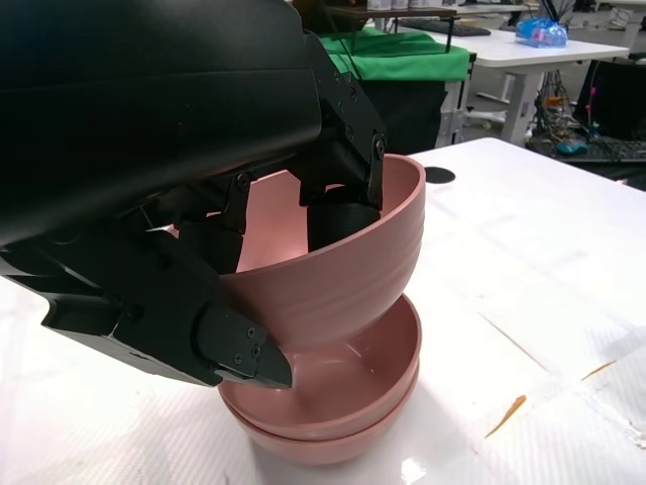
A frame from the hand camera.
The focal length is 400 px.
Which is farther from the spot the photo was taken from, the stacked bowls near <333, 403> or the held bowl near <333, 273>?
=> The stacked bowls.
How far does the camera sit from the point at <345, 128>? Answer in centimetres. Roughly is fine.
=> Around 12 cm.
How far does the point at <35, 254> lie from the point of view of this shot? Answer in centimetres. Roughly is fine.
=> Around 7 cm.
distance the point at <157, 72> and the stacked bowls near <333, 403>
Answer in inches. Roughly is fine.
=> Around 9 in.
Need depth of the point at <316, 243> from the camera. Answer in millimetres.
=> Around 142 mm.
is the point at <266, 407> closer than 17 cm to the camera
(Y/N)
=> N.
